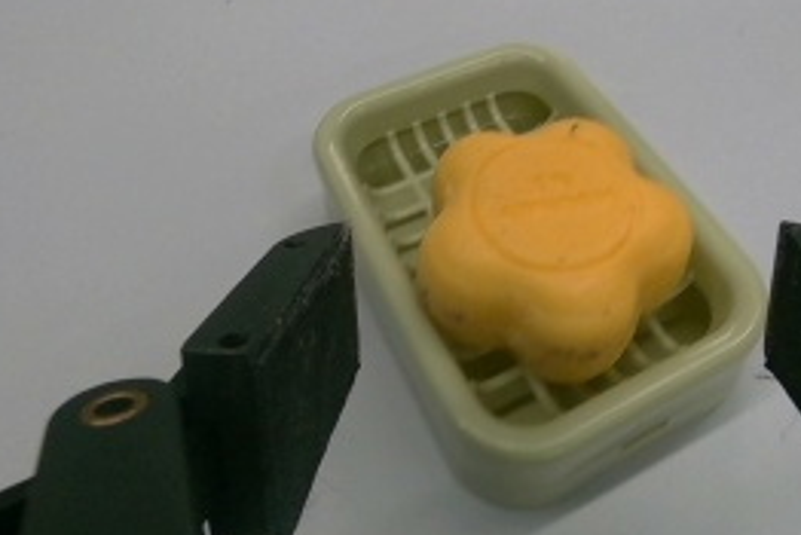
- If this photo were printed and then turned round through a half circle, which side would the orange flower-shaped soap be on, right or left?
- left
- Taking x to grow rightward, would the offset dx = x_object - x_centre for the orange flower-shaped soap be negative or positive?
- positive
